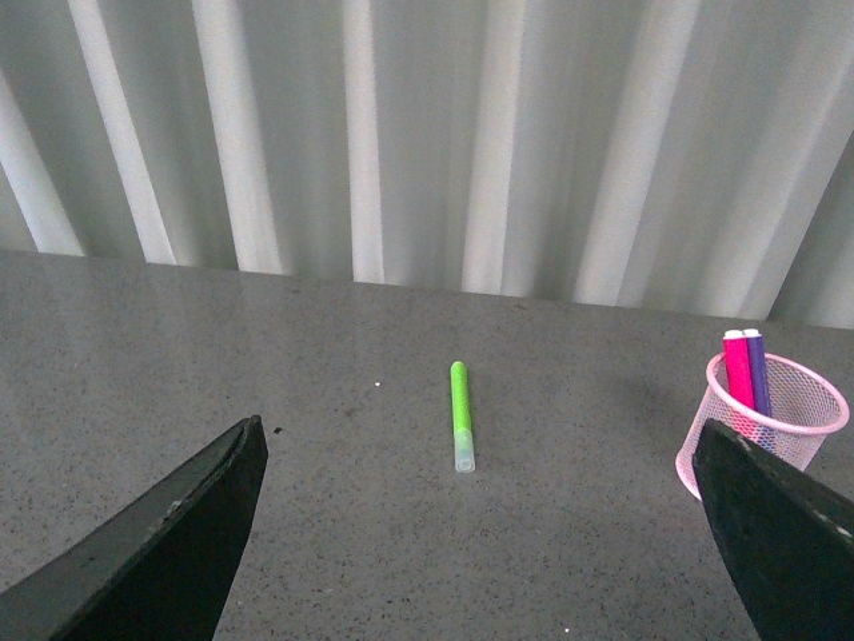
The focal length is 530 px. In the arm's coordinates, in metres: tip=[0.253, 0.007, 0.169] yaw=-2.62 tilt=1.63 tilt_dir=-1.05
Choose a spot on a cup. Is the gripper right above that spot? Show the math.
Cup: at (767, 433)
Going straight down, the gripper lands: below the image
Error right in the image ~ 0.228 m
Error up in the image ~ 0.206 m
Image right, in the arm's axes = (cos(yaw), sin(yaw)) = (cos(-2.62), sin(-2.62)) = (-0.867, -0.498)
Image up, in the arm's axes = (-sin(yaw), cos(yaw)) = (0.498, -0.867)
Move = error right * image right + error up * image up = 0.228 * (-0.867, -0.498) + 0.206 * (0.498, -0.867) = (-0.095, -0.292) m
Goal = tip + move = (0.253, 0.007) + (-0.095, -0.292) = (0.158, -0.285) m
Length of the move = sqrt((-0.095)**2 + (-0.292)**2) = 0.307 m
Lined up (within 0.02 m)? 0.307 >= 0.02, so no
